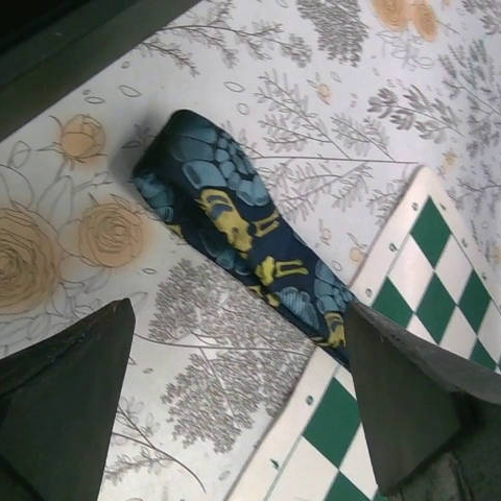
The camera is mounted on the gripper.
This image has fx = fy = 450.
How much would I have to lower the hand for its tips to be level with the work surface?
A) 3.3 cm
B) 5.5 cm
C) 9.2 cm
B)
